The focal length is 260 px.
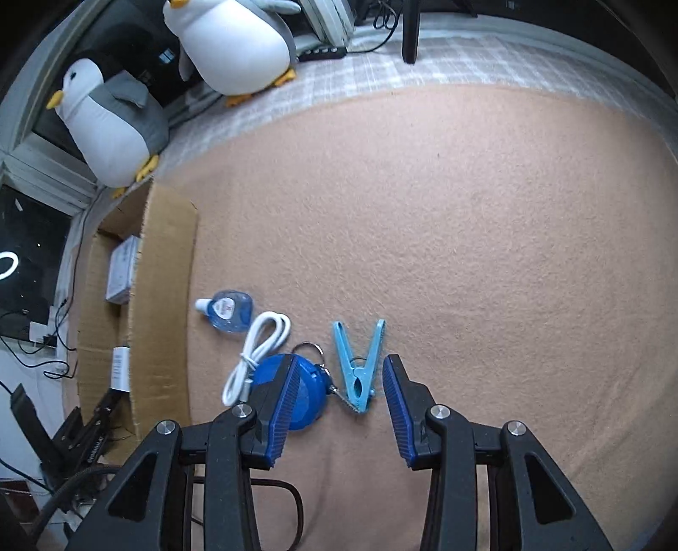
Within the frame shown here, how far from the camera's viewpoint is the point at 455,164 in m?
0.16

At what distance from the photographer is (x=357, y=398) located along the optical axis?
139 mm

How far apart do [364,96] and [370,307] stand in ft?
0.67

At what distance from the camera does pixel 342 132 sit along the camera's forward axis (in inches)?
7.74

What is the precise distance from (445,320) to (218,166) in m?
0.27

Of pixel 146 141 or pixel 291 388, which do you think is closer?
pixel 291 388

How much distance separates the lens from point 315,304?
0.563ft

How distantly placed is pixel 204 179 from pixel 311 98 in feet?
0.48

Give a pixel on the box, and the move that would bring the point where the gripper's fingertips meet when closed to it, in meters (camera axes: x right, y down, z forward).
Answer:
(165, 297), offset (-0.142, -0.034, 0.048)

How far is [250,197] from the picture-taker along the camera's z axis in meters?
0.21

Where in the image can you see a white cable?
(254, 356)

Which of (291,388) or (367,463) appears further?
(367,463)

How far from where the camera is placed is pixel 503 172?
5.89 inches

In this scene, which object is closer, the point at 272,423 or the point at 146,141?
the point at 272,423

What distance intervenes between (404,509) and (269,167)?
0.958ft

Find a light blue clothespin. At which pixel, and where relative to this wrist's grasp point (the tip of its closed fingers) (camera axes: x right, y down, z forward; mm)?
(360,365), offset (11, 6, 25)

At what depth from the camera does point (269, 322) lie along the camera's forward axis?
17.6 centimetres

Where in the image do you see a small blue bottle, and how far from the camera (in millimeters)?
(229, 310), 171 millimeters

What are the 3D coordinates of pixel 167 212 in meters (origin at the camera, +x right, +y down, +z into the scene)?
(-0.148, -0.070, 0.181)

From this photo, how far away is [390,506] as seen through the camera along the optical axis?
0.13 m

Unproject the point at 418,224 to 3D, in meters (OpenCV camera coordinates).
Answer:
(0.051, -0.046, 0.162)
